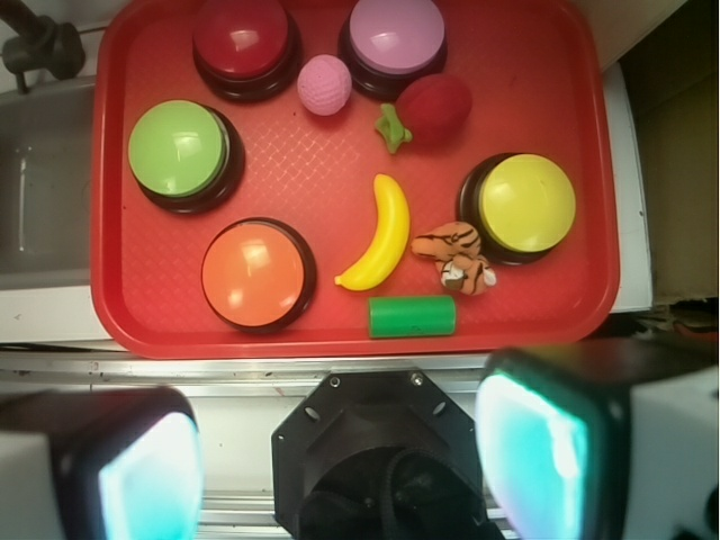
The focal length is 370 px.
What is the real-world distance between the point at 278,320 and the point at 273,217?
0.082 m

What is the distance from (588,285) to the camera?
0.290 metres

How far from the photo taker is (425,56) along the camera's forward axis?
268 mm

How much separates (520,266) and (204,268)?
24.1 cm

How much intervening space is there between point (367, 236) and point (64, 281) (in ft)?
0.823

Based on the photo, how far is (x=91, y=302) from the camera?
29.2 centimetres

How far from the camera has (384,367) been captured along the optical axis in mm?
279

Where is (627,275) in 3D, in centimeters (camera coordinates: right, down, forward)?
(24.1, 0.0, 29.9)

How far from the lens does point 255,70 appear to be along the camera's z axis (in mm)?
269

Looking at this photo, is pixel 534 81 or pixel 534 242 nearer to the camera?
pixel 534 242

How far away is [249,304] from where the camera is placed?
0.845 ft

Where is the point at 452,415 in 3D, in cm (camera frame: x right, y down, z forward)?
(7.9, 10.0, 26.3)

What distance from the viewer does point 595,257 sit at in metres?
0.289

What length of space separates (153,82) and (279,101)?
107 millimetres

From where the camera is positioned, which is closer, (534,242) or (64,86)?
(534,242)

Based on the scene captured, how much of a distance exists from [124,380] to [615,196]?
1.391ft

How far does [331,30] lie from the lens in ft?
0.974

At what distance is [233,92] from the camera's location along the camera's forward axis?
0.286 meters

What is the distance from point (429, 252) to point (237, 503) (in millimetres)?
244

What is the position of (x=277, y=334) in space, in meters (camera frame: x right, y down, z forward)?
(-0.049, 0.045, 0.284)
